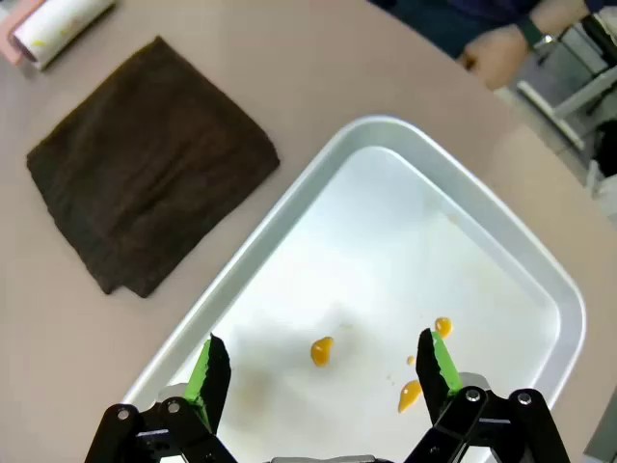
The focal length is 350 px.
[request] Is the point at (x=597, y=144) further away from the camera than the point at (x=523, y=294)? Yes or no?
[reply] Yes.
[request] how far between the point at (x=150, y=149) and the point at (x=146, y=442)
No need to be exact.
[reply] 22 centimetres.
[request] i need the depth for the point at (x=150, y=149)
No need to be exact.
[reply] 24 centimetres.
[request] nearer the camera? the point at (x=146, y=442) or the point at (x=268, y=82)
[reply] The point at (x=146, y=442).
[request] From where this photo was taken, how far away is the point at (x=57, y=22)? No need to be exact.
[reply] 23 centimetres.
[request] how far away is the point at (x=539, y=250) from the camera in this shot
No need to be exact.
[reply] 26 centimetres.
